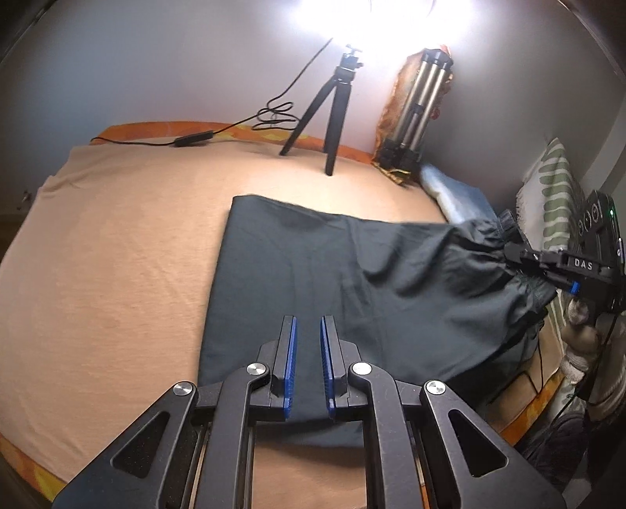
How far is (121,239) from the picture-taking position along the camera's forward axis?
0.169 metres

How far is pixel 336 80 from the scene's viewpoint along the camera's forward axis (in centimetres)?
25.0

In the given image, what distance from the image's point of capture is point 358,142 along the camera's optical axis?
42.4cm

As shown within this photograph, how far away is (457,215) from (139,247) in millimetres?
448

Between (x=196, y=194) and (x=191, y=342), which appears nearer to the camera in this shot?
(x=191, y=342)

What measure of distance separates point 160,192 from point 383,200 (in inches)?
11.99

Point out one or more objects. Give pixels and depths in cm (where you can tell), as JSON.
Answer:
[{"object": "dark pants", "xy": [313, 274]}, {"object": "tripod", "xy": [340, 103], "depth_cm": 27.4}, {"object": "bed", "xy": [117, 255], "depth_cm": 16.0}]

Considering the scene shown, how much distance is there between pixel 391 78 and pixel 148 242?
1.425 feet

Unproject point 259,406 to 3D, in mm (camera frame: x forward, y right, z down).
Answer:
(63, -16, 45)

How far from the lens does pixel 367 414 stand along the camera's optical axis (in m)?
0.060

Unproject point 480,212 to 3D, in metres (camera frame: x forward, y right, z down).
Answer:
(0.401, 0.345, -0.099)

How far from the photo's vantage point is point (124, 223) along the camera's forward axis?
17.9cm

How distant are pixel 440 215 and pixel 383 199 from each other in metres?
0.138

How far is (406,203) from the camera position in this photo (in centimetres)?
37.6

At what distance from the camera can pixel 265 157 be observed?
31.3cm

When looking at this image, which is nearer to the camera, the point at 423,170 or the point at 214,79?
the point at 214,79

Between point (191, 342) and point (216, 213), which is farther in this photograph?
point (216, 213)

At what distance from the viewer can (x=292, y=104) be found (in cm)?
35.7
